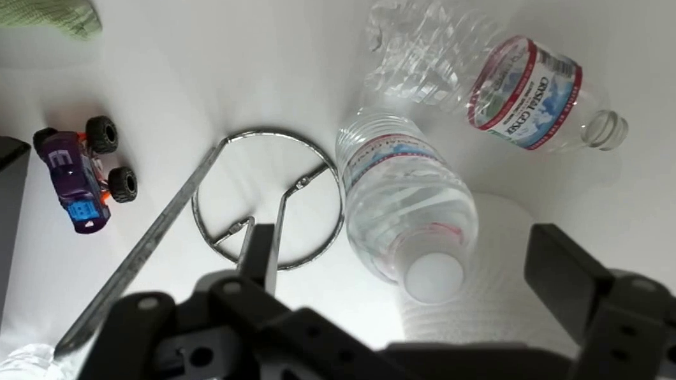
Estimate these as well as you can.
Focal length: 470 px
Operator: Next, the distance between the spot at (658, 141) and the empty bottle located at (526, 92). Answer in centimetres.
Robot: 17.2
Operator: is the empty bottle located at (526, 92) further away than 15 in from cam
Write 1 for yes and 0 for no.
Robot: 0
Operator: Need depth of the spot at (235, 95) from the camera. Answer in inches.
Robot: 14.3
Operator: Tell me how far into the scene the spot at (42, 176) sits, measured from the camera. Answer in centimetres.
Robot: 37.6
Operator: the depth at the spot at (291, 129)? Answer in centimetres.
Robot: 37.7
